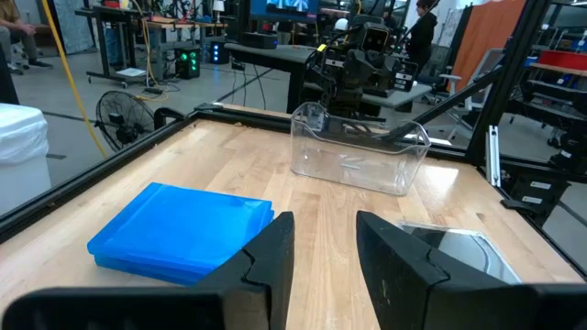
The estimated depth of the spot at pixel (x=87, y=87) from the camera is 3.919 m.
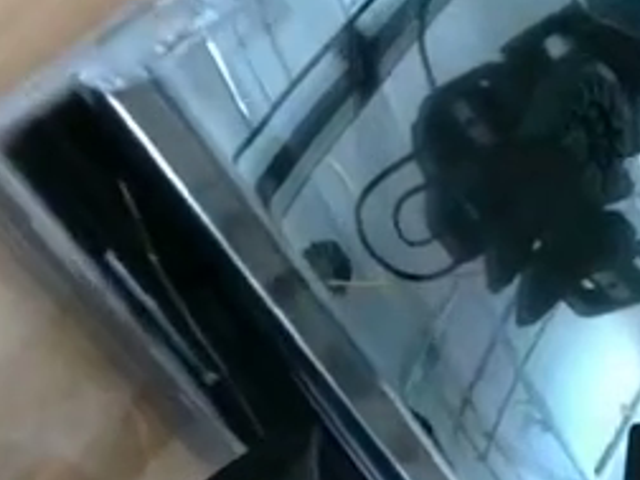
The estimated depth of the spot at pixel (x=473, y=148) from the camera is 0.143 m.
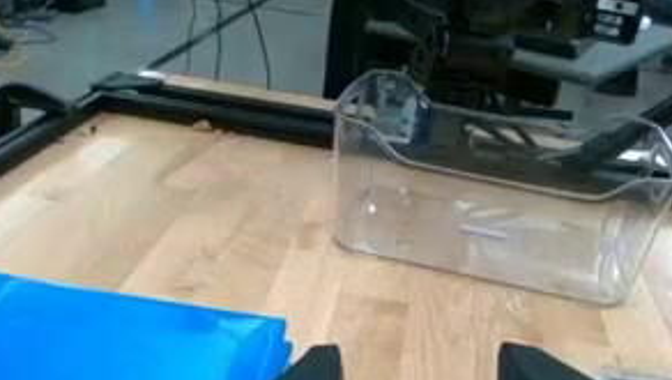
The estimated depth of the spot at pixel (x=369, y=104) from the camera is 0.568 m.
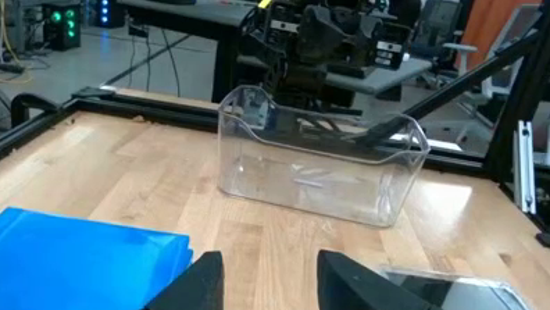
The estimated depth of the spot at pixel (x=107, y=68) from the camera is 4.437 m.
